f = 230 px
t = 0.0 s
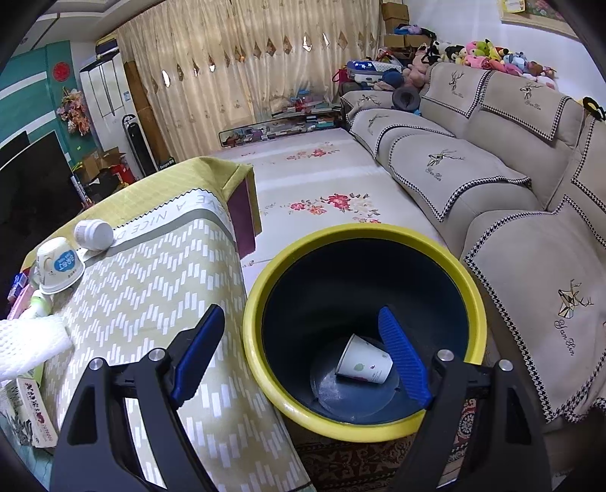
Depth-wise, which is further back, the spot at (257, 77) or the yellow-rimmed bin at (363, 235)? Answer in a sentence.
The spot at (257, 77) is deeper.
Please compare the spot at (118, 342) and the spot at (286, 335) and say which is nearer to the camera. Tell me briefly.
The spot at (118, 342), by the look of it.
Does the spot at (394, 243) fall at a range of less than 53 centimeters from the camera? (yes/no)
Yes
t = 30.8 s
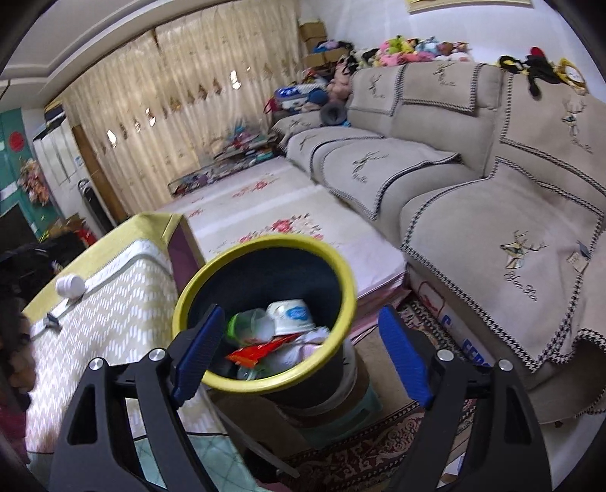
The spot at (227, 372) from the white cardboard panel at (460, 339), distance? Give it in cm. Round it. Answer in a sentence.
I get 77 centimeters.
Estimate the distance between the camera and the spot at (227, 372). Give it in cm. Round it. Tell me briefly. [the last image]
About 31 centimeters from the camera.
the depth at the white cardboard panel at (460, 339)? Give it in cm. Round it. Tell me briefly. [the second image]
Roughly 64 centimeters.
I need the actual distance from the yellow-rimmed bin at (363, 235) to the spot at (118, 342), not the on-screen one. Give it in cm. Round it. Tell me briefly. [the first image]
Around 29 centimeters.
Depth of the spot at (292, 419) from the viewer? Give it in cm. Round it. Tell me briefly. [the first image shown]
14 centimeters.
